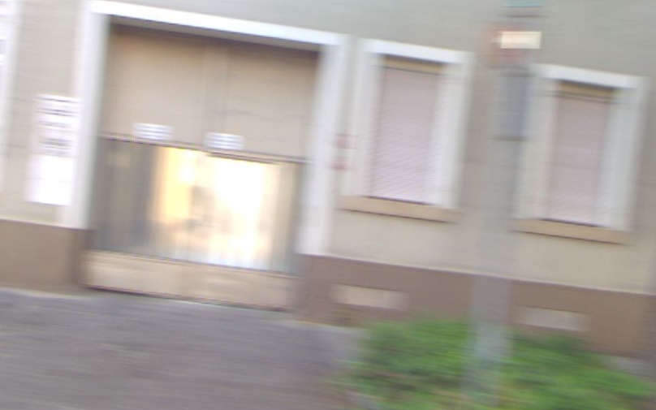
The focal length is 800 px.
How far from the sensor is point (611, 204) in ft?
37.8

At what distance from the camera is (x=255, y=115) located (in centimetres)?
1158

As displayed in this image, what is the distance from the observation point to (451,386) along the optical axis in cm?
596

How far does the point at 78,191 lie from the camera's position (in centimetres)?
1072

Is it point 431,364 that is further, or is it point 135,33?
point 135,33

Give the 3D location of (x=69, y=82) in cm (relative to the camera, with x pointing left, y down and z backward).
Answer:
(347, -158, -1073)

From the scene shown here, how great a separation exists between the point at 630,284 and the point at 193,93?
674 centimetres

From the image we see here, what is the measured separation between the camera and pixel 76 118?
10754mm

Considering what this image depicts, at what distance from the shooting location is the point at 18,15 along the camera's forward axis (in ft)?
35.0

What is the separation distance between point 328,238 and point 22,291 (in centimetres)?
414

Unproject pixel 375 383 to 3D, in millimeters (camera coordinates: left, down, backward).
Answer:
(-410, 1510, -6970)

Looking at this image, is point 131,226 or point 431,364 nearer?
point 431,364

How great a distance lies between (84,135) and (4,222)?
154 cm

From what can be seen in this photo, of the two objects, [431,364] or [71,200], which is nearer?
[431,364]

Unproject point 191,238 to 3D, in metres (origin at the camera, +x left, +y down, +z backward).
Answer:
(1.99, 0.47, -11.49)

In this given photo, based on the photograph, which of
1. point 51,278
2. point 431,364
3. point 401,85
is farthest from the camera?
point 401,85

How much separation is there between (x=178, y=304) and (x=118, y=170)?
2020 millimetres

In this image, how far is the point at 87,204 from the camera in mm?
11171

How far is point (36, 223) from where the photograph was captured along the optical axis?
1068 centimetres

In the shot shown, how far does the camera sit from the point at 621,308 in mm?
11347

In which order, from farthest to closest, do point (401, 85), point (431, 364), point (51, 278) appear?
point (401, 85), point (51, 278), point (431, 364)

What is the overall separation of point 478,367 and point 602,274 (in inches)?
242

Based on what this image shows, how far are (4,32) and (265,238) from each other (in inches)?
173
